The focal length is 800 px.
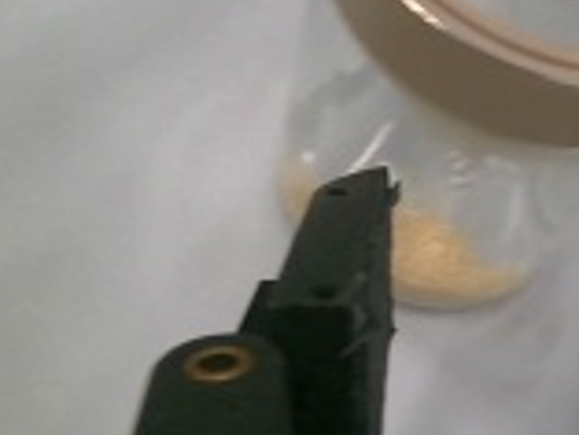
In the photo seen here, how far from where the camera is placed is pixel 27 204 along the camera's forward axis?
20.3cm

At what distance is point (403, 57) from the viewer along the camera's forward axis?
0.432 feet

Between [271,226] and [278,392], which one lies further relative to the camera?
[271,226]

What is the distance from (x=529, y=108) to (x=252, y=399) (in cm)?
8.1

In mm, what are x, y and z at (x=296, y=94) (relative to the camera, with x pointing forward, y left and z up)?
(221, -3, 34)

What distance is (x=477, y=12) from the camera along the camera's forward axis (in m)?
0.126

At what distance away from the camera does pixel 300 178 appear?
208 millimetres

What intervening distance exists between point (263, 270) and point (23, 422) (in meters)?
0.061

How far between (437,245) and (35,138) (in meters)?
0.103

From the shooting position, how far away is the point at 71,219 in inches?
7.97

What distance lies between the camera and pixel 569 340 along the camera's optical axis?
0.202 metres

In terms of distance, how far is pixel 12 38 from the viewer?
226 millimetres

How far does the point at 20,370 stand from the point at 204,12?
112 mm

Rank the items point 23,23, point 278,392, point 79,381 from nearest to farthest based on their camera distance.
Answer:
point 278,392 → point 79,381 → point 23,23

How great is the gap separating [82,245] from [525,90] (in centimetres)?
11.6

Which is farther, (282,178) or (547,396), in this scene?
(282,178)

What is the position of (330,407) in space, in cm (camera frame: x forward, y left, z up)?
(8.0, -0.4, -1.9)

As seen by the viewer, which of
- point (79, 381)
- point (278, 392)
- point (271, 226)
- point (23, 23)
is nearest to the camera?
point (278, 392)

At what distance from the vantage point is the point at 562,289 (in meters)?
0.210

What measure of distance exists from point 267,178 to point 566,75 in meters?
0.103

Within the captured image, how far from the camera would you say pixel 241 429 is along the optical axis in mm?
66

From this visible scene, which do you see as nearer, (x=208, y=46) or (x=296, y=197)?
(x=296, y=197)

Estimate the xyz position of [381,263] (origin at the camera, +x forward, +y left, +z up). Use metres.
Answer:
(0.095, -0.011, -0.005)
